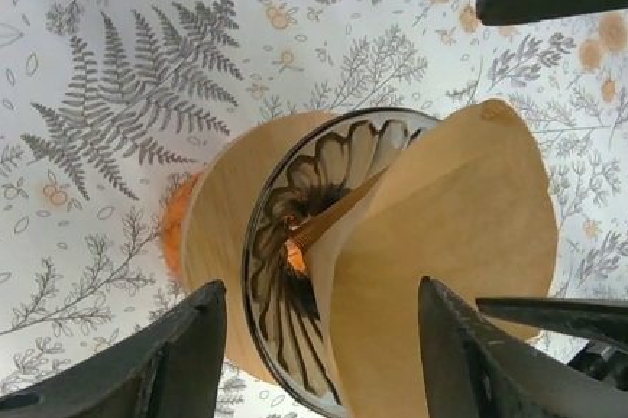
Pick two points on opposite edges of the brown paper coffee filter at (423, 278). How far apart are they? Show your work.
Actual span: about 10.6 cm
Edge pixels: (342, 385), (532, 136)
Span in the image = sqrt((532 - 342)^2 + (385 - 136)^2) = 313 px
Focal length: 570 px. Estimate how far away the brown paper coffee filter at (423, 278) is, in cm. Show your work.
Depth = focal length * actual span / span in the image = 570 * 10.6 / 313 = 19.3 cm
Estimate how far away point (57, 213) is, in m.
0.326
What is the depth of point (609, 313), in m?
0.133
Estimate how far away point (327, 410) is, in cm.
18.7
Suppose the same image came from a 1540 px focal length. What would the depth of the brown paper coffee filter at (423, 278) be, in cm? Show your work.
Depth = focal length * actual span / span in the image = 1540 * 10.6 / 313 = 52.2 cm
